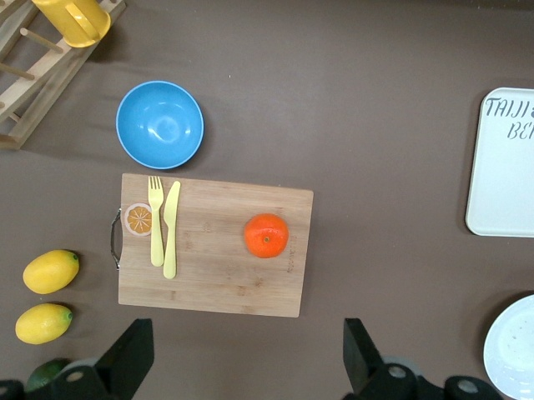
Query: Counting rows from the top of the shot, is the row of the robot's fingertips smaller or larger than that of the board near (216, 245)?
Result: Larger
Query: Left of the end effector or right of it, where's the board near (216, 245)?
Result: Left
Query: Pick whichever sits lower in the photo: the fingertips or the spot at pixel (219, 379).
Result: The spot at pixel (219, 379)
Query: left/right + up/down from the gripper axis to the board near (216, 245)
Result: 8.4 centimetres to the left / 4.7 centimetres down
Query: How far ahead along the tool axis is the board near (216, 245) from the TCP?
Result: 40.3 centimetres
